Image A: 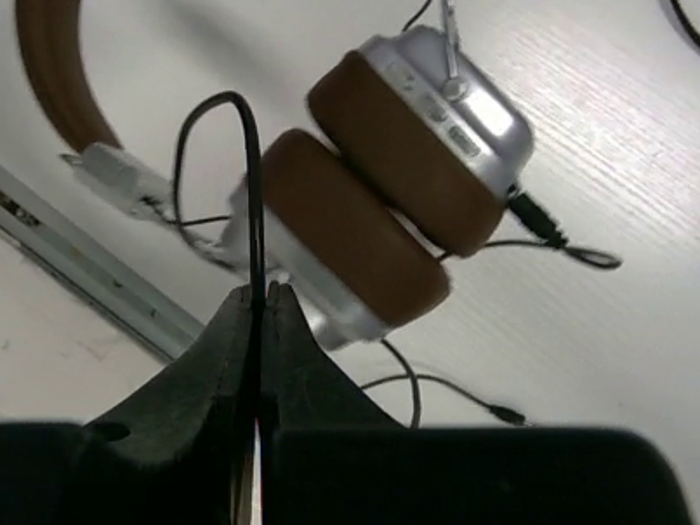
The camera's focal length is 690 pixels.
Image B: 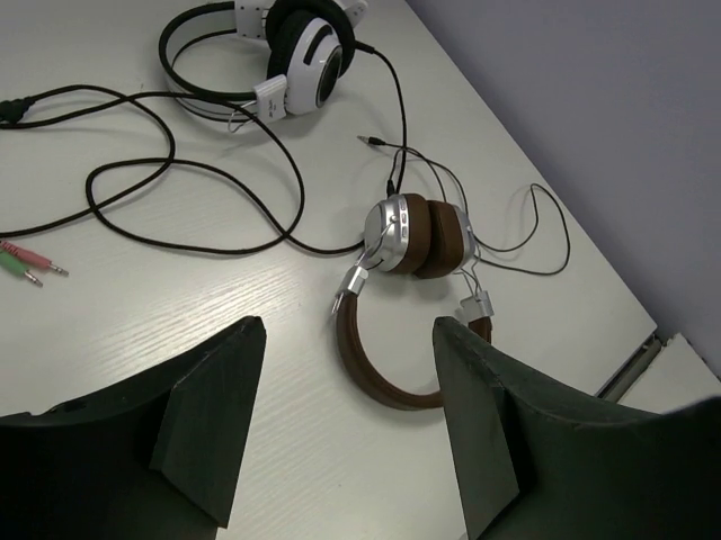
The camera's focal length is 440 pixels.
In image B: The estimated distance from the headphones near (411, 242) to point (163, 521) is 33.8 centimeters.
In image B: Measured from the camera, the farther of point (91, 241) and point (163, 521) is point (91, 241).
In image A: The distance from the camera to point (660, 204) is 41.0 centimeters.
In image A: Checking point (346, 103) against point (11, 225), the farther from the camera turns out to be point (11, 225).
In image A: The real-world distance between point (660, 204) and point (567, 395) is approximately 12.3 centimeters.
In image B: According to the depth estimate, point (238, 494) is 31.6 centimeters from the camera.
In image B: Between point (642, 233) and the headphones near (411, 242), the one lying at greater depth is point (642, 233).
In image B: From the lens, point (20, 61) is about 39.6 centimeters away.
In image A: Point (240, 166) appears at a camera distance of 41.0 centimeters.
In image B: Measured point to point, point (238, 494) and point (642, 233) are 56.5 centimeters apart.
